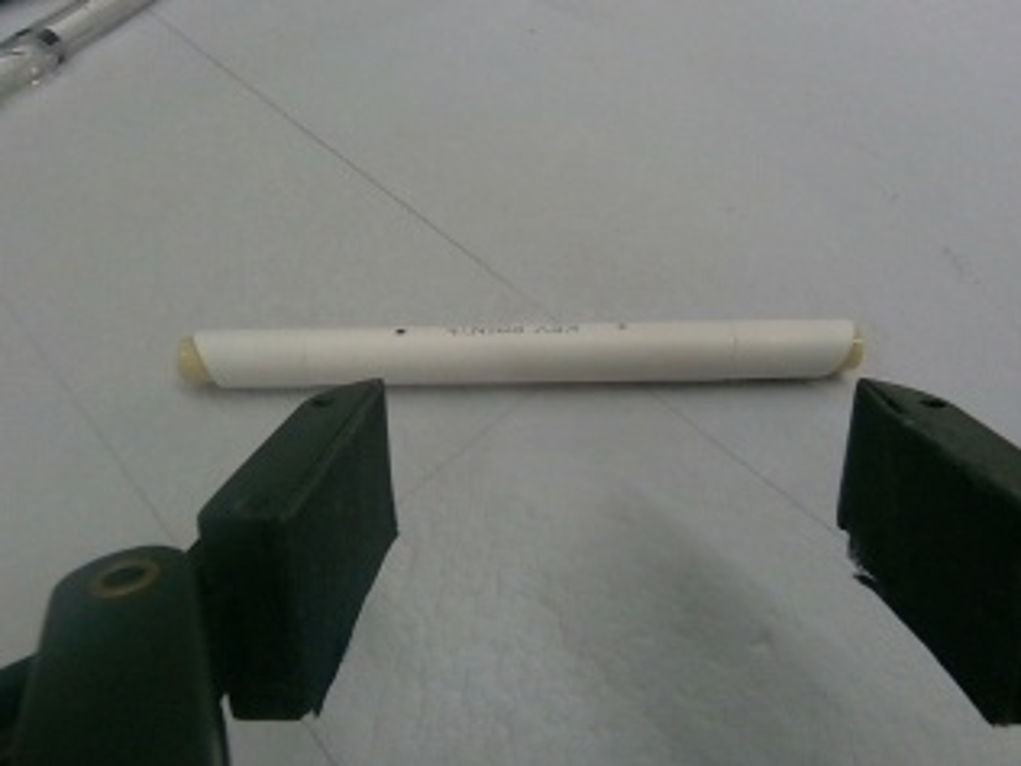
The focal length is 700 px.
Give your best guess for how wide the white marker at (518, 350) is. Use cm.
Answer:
1.2 cm.
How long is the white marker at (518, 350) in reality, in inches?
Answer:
5.9 in.
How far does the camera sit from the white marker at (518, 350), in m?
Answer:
0.151 m.
